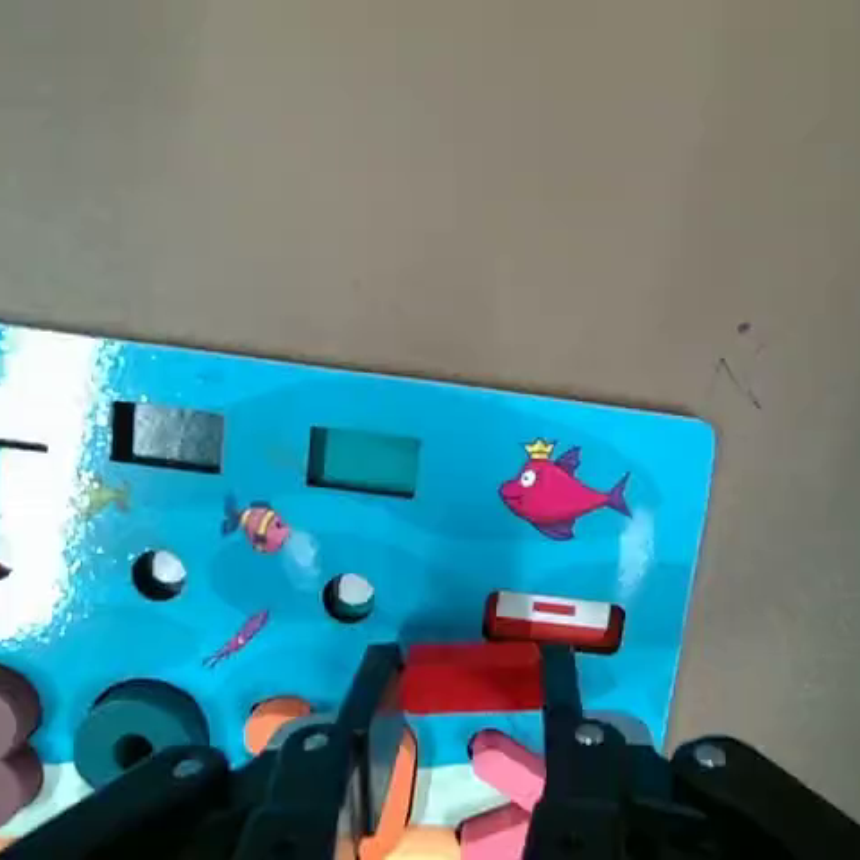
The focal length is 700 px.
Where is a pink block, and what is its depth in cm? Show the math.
Position in the image: (504, 762)
Edges: (494, 787), (520, 746)
Size in pixels = sqrt((520 - 494)**2 + (787 - 746)**2) = 49 px
Real size ~ 1.2 cm
Distance = focal length * real size / size in pixels = 700 * 1.2 / 49 = 17.1 cm
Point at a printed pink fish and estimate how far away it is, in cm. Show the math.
Position in the image: (266, 529)
Edges: (225, 508), (286, 538)
Size in pixels = sqrt((286 - 225)**2 + (538 - 508)**2) = 68 px
Real size ~ 1.7 cm
Distance = focal length * real size / size in pixels = 700 * 1.7 / 68 = 17.5 cm
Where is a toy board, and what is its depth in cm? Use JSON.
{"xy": [181, 533], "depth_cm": 17.3}
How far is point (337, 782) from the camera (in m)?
0.098
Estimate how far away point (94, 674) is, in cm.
17.7
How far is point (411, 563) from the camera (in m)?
0.176
